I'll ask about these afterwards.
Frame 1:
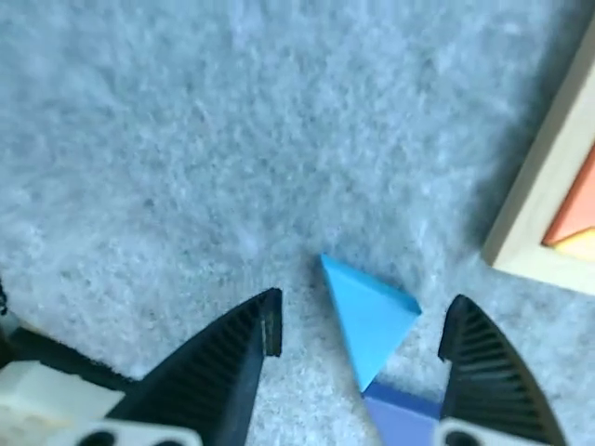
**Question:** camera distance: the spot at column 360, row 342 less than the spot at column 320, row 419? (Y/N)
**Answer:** Y

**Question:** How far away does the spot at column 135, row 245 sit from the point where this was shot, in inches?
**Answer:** 5 inches

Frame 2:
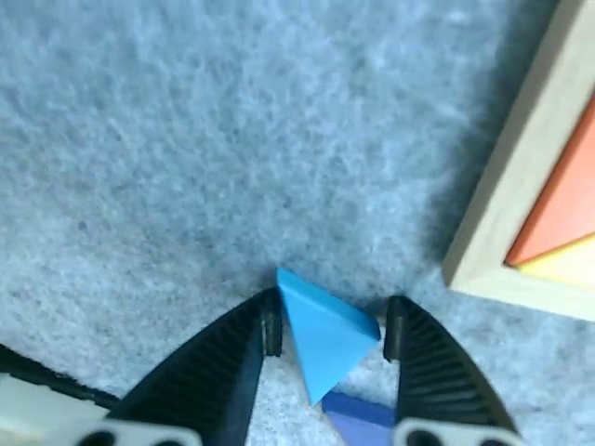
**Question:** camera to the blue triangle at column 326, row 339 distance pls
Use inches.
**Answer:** 4 inches

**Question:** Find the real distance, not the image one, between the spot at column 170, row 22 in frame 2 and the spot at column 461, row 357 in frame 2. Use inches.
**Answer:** 4 inches

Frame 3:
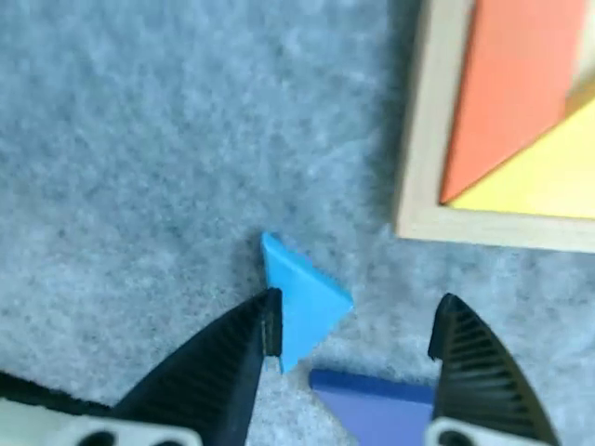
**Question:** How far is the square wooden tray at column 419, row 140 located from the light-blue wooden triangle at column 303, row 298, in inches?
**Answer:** 2 inches

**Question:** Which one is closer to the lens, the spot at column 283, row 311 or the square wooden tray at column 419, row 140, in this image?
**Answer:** the square wooden tray at column 419, row 140

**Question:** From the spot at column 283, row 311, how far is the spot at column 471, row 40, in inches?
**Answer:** 3 inches

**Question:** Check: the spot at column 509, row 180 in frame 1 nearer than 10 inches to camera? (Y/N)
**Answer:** Y

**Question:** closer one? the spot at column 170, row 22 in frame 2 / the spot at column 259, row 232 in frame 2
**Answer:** the spot at column 170, row 22 in frame 2

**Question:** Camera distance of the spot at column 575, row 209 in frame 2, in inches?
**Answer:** 3 inches

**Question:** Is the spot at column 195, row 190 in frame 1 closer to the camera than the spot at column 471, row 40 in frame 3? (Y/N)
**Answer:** N

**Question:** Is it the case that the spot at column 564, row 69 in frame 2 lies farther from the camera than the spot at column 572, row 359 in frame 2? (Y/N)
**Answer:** N

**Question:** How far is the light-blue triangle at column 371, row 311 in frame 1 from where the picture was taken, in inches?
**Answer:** 5 inches

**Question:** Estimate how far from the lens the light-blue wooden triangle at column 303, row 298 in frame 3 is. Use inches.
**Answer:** 5 inches

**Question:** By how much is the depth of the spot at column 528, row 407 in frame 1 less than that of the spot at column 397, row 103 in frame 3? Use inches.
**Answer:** 1 inch

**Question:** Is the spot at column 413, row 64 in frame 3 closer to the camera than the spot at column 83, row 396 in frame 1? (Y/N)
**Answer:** Y

